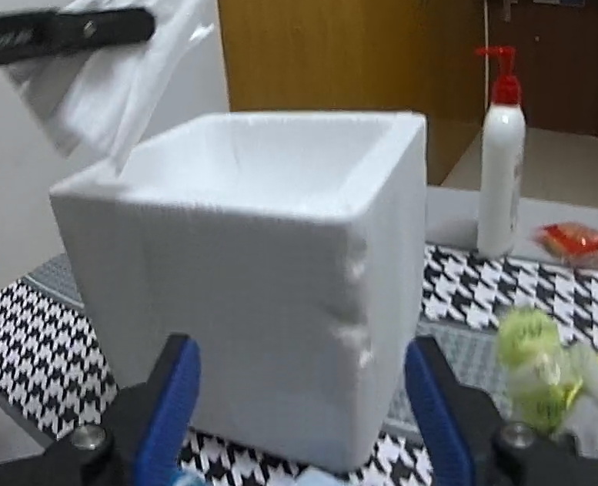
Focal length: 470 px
1. From the camera, how far is the spot at (x=475, y=185)?
1. 255.1cm
2. 371.5cm
1
2. For the log: distance between the spot at (x=190, y=83) and the spot at (x=475, y=185)?
1. 106.2cm
2. 171.2cm
2
3. Compared with the spot at (x=581, y=274), is the spot at (x=198, y=179) farther from the camera?
1. No
2. Yes
1
